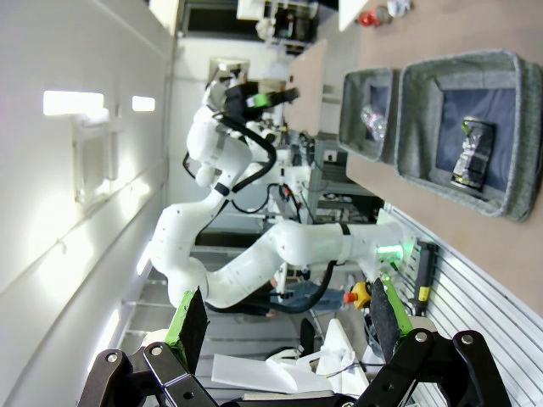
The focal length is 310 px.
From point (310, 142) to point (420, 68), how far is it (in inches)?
59.59

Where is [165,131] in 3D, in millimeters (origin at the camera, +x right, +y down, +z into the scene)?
(-1891, -1424, 5291)

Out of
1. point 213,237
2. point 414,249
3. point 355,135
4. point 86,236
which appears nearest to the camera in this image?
point 414,249

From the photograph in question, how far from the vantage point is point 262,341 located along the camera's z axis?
3.684 meters

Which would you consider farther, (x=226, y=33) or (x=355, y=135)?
(x=226, y=33)

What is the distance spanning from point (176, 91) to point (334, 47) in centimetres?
304.5

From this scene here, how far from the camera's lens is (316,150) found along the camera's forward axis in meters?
1.928

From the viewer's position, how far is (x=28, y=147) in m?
1.601

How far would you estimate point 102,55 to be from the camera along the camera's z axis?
8.274 feet

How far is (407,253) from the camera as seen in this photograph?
0.853m

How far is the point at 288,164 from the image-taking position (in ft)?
7.389

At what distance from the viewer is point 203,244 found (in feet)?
19.376

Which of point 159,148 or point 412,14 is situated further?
point 159,148

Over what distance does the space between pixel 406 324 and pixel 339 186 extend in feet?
6.548

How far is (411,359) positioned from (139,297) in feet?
14.247

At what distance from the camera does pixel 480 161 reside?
1.294 feet

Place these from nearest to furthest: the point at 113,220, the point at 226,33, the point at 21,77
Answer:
the point at 21,77 → the point at 113,220 → the point at 226,33

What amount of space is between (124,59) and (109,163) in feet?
4.179

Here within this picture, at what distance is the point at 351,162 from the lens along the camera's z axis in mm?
993

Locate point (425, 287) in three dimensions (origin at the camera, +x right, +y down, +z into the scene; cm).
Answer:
(41.0, 20.2, 73.7)

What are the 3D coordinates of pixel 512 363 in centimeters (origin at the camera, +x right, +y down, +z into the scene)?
(47.7, 30.1, 41.9)

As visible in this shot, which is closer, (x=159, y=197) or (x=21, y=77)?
(x=21, y=77)

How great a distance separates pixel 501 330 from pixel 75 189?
112.21 inches
